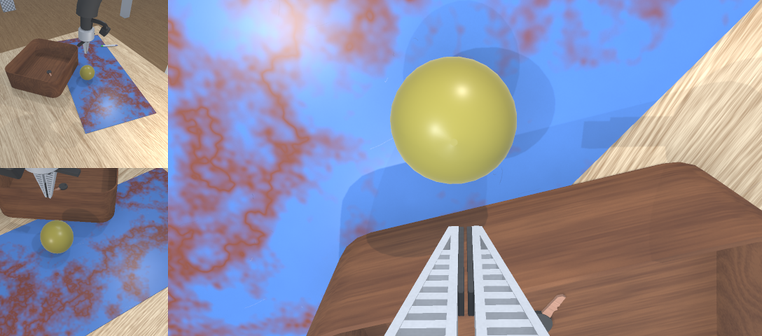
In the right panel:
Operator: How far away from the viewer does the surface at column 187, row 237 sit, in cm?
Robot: 27.5 cm.
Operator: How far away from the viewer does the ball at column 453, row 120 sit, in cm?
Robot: 18.0 cm.
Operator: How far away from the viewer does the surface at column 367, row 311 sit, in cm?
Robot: 20.2 cm.
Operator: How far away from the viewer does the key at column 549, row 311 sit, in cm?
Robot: 30.2 cm.
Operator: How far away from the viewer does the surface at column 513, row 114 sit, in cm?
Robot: 19.9 cm.
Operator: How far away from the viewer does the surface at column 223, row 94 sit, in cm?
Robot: 23.7 cm.
